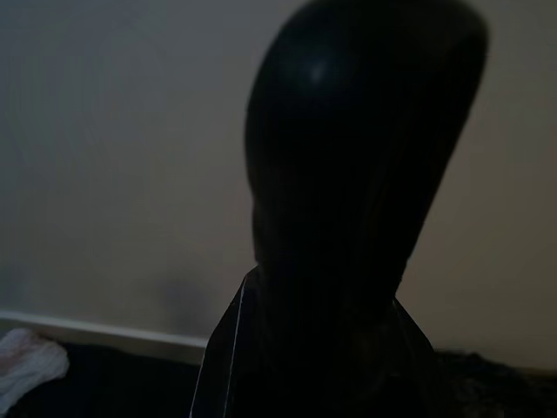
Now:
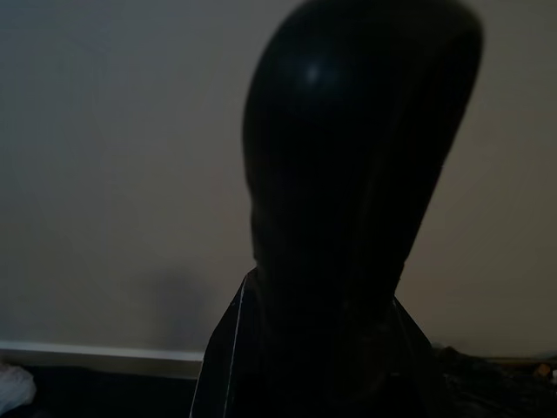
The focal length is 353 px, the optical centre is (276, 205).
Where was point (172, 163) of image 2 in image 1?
[211, 155]
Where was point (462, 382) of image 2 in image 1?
[485, 388]
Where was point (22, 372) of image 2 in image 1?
[57, 347]
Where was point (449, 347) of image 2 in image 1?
[474, 352]
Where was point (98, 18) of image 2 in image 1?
[152, 15]
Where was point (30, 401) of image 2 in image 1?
[63, 375]
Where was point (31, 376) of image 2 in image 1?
[65, 352]
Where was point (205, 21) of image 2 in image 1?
[254, 19]
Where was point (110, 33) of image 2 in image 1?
[163, 29]
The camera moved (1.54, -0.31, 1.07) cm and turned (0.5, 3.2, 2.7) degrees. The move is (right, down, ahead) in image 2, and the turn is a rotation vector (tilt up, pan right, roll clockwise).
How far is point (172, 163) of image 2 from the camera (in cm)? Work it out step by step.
In image 1: (211, 155)
Lens distortion: small
Corrected for the turn = (211, 155) rotated by (-0.5, -3.2, -2.7) degrees = (188, 161)
Parallax in x = 188 - 172 = 16 px
Pixels from centre = 188 - 276 = -88 px
Depth = (focal length × move right - pixels from centre × move ahead) / parallax = (353 × 1.54 - (-88) × 1.07) / 16 = (543.62 - (-94.16)) / 16 = 637.78 / 16 = 39.9 cm
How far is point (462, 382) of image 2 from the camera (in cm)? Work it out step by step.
In image 1: (485, 388)
Lens distortion: small
Corrected for the turn = (485, 388) rotated by (-0.5, -3.2, -2.7) degrees = (468, 377)
Parallax in x = 468 - 462 = 6 px, too small to triangulate
Estimated depth ≈ 55.2 cm
